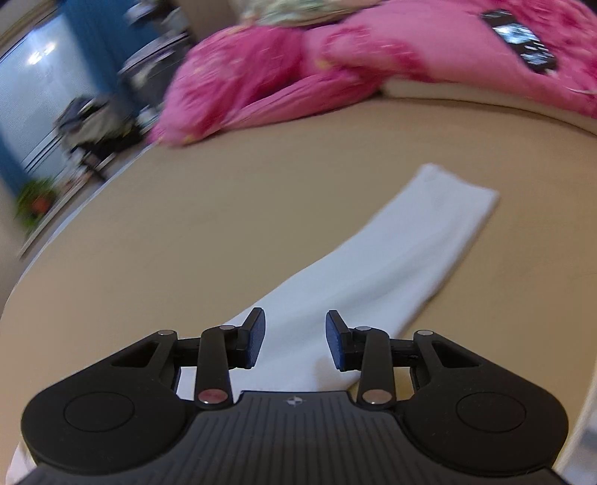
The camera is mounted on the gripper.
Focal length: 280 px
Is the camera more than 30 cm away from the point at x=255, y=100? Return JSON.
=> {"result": true}
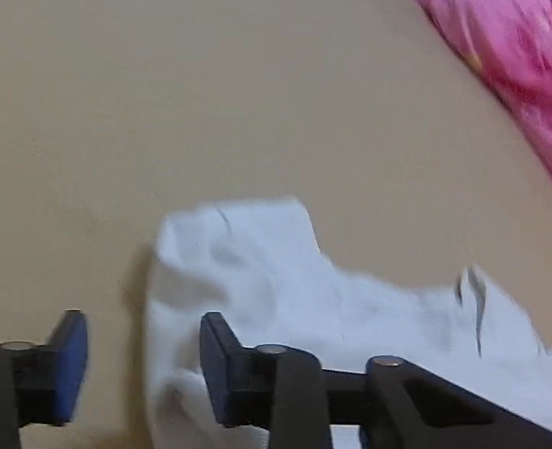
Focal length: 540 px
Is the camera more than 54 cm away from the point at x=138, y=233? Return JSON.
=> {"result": false}
